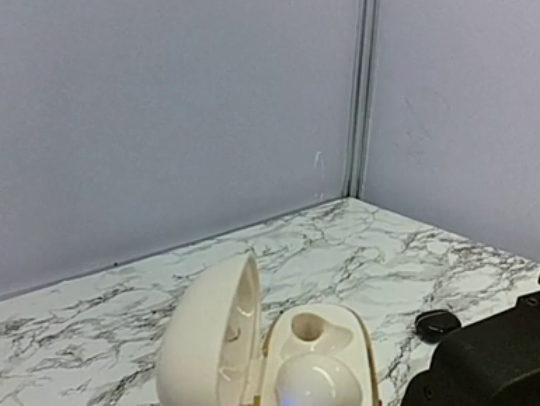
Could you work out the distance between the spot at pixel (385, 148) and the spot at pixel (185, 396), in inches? 37.1 inches
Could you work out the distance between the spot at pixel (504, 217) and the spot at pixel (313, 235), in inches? 13.8 inches
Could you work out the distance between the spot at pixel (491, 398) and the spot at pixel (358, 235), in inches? 26.0 inches
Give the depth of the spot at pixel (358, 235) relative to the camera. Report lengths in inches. 31.3 inches
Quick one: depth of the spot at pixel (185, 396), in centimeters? 7.5 centimeters
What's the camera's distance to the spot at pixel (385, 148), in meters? 0.970 meters
